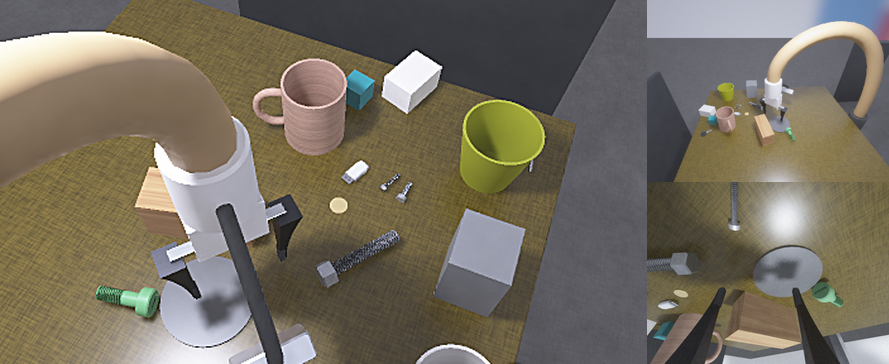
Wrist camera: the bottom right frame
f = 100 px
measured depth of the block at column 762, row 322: 6 inches
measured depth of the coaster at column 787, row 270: 6 inches
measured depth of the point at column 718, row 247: 5 inches
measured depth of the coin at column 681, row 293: 7 inches
